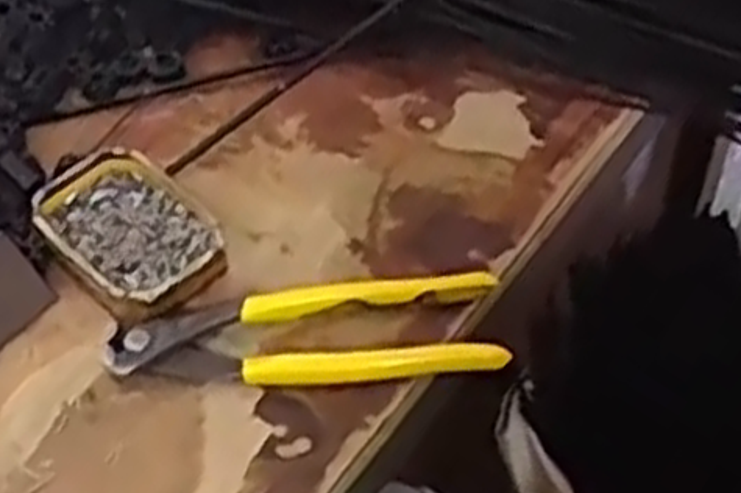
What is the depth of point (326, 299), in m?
0.491
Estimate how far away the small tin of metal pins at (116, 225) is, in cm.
53.6
